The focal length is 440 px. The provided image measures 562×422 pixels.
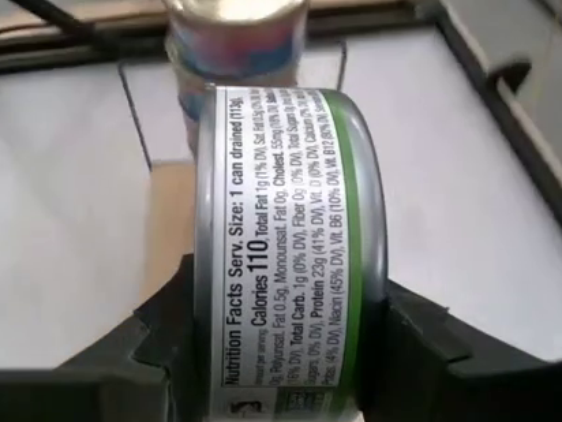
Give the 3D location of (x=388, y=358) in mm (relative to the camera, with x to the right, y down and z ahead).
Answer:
(18, 25, 77)

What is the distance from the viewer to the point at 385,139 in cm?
57.7

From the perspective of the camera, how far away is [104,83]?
627mm

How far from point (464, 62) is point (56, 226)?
59.5 centimetres

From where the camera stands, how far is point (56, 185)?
0.521 m

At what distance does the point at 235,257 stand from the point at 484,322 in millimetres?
432

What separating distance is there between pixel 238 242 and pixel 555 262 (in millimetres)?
504

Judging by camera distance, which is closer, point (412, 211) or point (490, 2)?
point (412, 211)

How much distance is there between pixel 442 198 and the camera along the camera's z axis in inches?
20.80

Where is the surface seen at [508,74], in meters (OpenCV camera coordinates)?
(0.301, -0.183, 0.620)

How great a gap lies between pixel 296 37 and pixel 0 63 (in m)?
0.598

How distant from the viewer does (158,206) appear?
0.455 metres

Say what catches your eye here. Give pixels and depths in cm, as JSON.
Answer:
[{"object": "green-banded tin", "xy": [288, 261], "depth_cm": 7.7}]

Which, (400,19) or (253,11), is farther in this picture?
(400,19)

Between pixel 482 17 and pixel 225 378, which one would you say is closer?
pixel 225 378

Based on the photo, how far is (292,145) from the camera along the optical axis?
8.6 centimetres

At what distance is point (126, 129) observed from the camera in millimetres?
577

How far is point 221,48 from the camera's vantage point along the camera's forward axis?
23.9 centimetres
